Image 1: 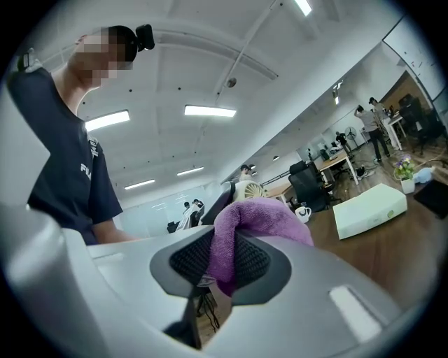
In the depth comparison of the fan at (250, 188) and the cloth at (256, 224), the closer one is the cloth.
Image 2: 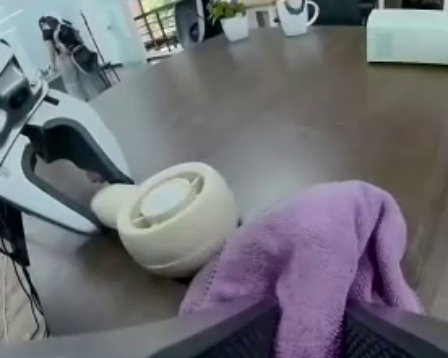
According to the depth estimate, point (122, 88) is 0.65 m from the camera.
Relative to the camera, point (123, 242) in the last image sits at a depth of 0.16 m.
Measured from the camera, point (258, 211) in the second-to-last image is 0.10 m away.
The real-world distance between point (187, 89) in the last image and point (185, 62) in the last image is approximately 0.24 m.
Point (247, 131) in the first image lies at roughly 3.53 m from the camera.
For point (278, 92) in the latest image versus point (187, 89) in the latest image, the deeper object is point (187, 89) in the latest image.
